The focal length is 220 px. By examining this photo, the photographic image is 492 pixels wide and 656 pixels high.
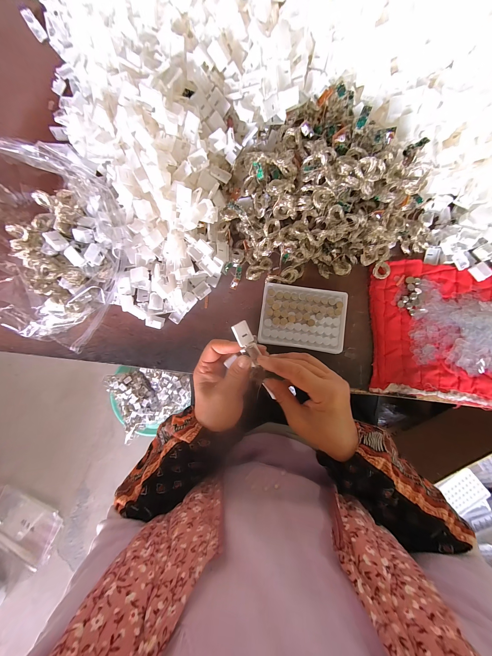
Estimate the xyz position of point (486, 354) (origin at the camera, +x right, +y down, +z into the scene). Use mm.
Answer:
(374, 41, 344)

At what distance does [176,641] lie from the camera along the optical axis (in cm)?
15.4

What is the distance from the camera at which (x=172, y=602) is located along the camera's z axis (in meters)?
0.169

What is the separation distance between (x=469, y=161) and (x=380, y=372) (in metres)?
0.334

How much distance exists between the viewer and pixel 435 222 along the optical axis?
373mm

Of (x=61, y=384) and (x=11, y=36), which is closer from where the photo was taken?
(x=11, y=36)

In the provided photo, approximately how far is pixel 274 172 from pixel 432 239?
27.2 centimetres

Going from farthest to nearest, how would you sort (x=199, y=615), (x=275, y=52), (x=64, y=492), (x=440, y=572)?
(x=64, y=492)
(x=275, y=52)
(x=440, y=572)
(x=199, y=615)

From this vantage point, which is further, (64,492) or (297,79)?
(64,492)

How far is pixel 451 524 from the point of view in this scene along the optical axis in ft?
0.822

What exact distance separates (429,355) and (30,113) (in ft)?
2.768

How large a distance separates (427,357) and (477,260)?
17.8 cm

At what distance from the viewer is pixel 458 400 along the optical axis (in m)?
0.345

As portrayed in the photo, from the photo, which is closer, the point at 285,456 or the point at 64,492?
the point at 285,456

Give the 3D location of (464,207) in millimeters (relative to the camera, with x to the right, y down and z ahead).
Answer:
(348, -192, 351)

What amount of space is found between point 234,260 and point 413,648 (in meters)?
0.403

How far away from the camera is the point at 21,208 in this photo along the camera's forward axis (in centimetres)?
32.6

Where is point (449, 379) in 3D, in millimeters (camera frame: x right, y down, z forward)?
(320, 80, 346)

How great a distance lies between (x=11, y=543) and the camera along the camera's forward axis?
1043 millimetres

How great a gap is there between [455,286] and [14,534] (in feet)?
6.352

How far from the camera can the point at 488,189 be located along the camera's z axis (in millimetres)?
331

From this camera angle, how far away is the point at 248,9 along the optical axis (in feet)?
0.917

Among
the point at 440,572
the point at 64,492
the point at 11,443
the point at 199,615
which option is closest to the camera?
the point at 199,615
